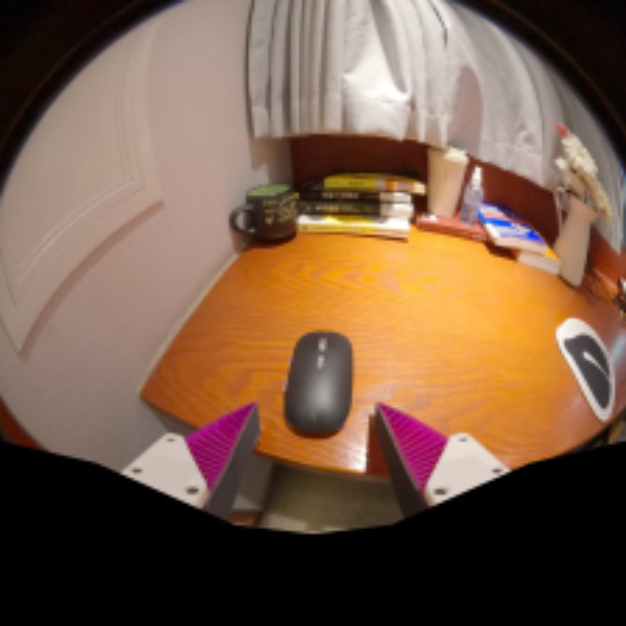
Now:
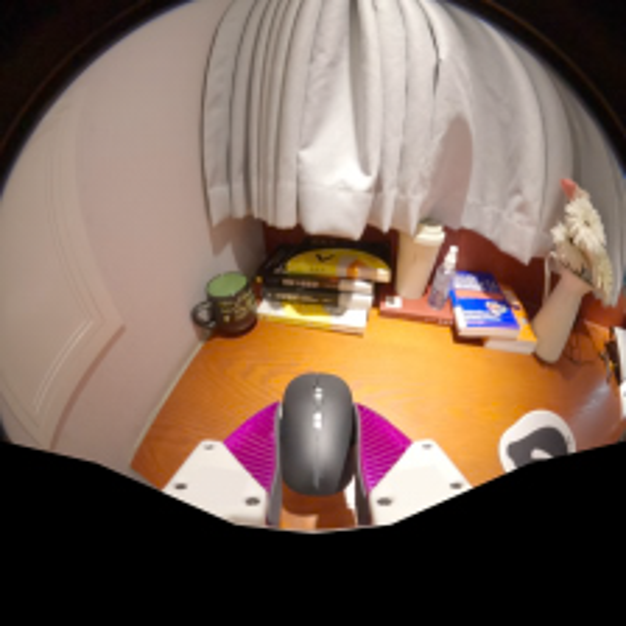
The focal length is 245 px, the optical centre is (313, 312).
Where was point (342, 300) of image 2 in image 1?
[383, 209]
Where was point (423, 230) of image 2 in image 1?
[450, 150]
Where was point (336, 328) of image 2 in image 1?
[381, 233]
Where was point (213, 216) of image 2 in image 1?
[255, 130]
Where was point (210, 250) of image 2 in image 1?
[250, 163]
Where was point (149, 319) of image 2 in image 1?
[189, 207]
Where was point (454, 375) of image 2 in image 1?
[498, 277]
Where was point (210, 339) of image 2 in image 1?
[247, 250]
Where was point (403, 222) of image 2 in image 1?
[435, 137]
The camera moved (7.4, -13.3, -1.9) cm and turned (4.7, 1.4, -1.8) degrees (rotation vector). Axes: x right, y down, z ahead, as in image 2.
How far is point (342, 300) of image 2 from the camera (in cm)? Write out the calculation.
Match in image 1: (383, 209)
Lens distortion: too large to triangulate
Depth by eye ≈ 45.8 cm
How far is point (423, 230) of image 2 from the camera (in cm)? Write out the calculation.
Match in image 1: (450, 150)
Lens distortion: too large to triangulate
Depth by eye ≈ 38.7 cm
